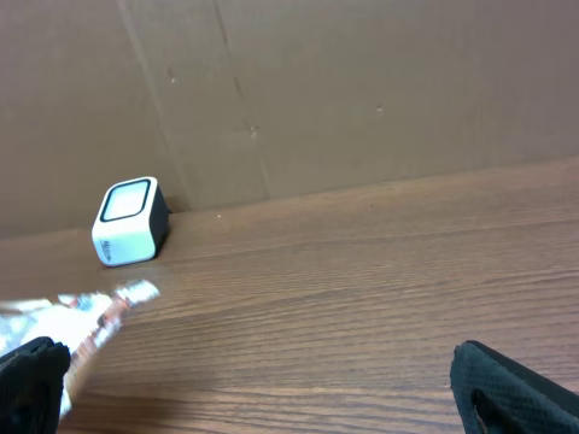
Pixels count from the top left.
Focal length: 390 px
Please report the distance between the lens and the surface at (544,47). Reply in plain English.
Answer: It's about 501 millimeters away.
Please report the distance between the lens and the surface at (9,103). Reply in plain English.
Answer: It's about 660 millimeters away.
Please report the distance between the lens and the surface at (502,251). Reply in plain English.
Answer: It's about 407 millimeters away.
